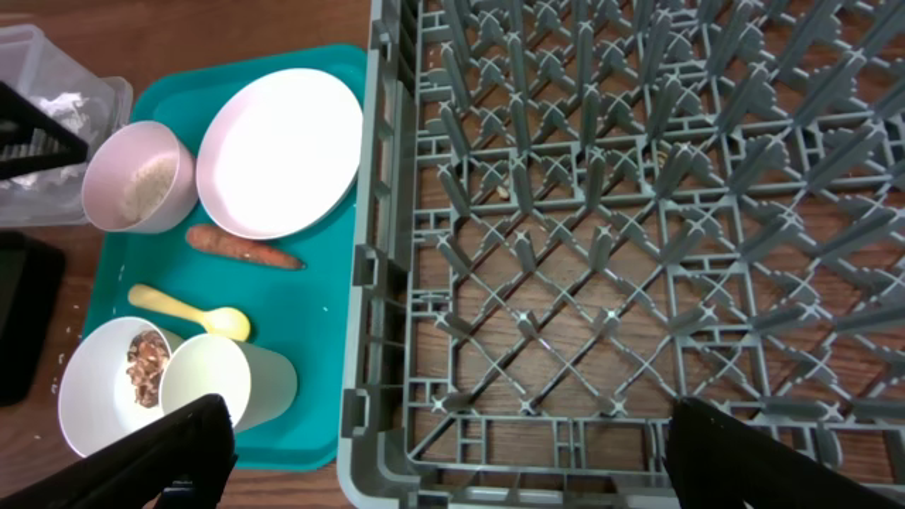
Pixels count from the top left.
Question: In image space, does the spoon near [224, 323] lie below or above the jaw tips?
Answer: above

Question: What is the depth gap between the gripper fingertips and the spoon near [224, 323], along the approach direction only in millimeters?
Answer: 283

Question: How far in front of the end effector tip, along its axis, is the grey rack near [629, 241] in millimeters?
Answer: 264

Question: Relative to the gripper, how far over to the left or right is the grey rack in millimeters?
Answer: right by 143

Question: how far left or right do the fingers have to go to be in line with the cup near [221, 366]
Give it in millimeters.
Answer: left by 168

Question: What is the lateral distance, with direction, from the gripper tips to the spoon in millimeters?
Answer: left by 209

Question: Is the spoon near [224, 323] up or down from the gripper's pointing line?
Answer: down

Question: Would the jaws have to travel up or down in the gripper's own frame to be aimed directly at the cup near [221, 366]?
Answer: down

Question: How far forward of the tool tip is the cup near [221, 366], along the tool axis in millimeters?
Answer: 196

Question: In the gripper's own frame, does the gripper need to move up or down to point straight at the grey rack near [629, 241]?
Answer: down

